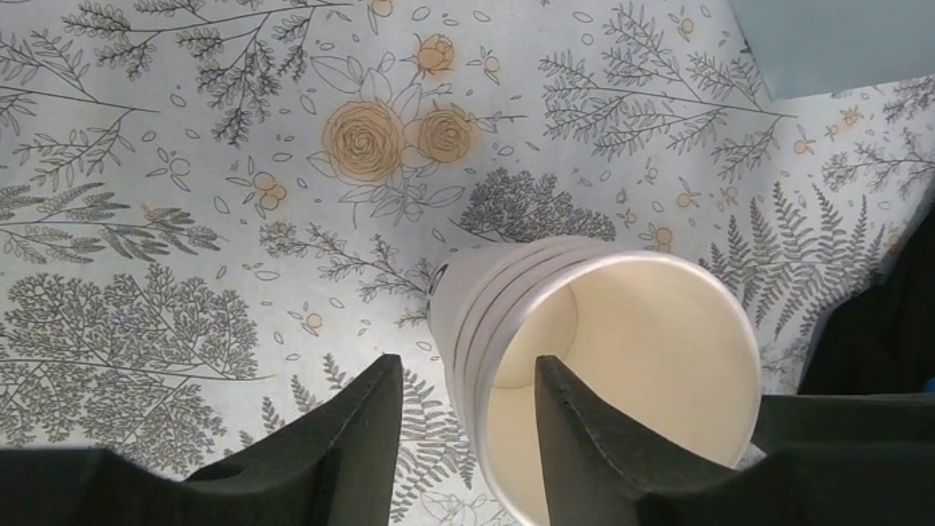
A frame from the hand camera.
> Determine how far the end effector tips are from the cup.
The fingertips are 8.8cm from the cup.
